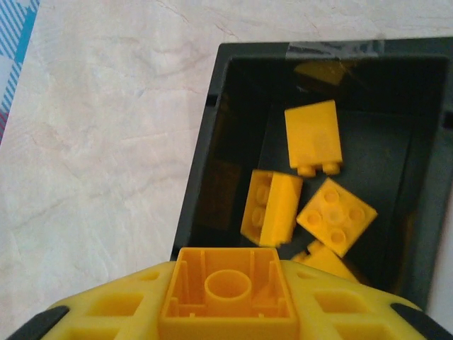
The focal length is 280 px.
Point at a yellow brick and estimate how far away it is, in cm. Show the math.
Location: (312, 125)
Edge pixels: (288, 143), (339, 136)
Apparent span = √((339 - 288)² + (143 - 136)²) = 51 px
Physical span ≈ 3.1 cm
Depth = focal length × physical span / apparent span = 280 × 3.1 / 51 = 17.0 cm
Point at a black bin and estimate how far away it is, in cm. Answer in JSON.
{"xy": [392, 93], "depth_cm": 15.2}
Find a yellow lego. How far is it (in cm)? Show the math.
Location: (335, 216)
Edge pixels: (312, 197), (359, 235)
Apparent span = √((359 - 312)² + (235 - 197)²) = 60 px
Physical span ≈ 3.2 cm
Depth = focal length × physical span / apparent span = 280 × 3.2 / 60 = 14.9 cm
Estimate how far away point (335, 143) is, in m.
0.169
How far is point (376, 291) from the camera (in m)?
0.068
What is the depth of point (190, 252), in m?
0.086
